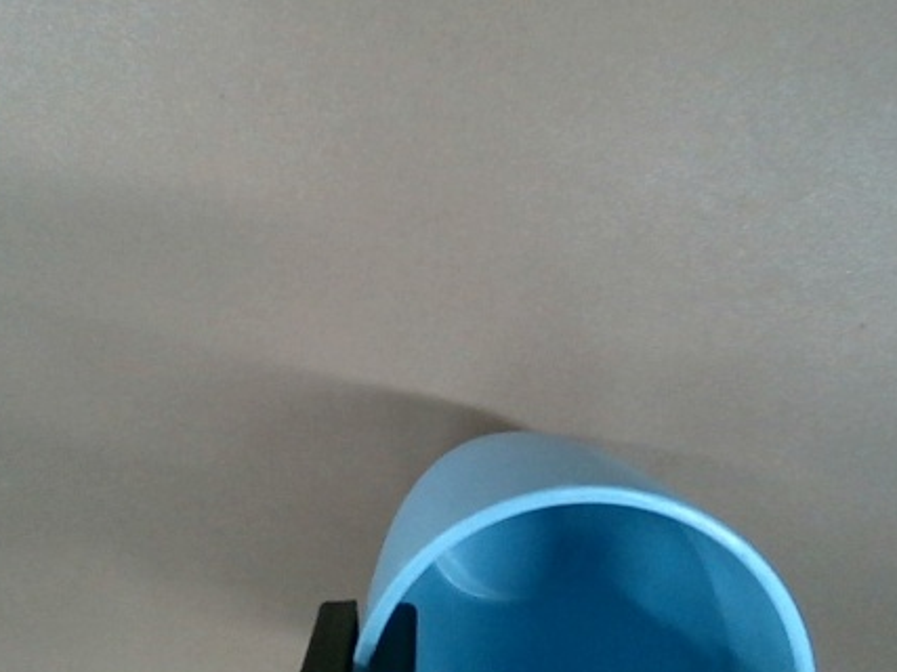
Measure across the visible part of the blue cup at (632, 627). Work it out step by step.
Real size ≈ 7.1 cm
Edge pixels: (371, 595), (811, 649)
Size in pixels = √((811 - 371)² + (649 - 595)²) = 443 px
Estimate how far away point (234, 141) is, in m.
0.214
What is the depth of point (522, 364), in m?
0.223
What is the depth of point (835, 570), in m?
0.230
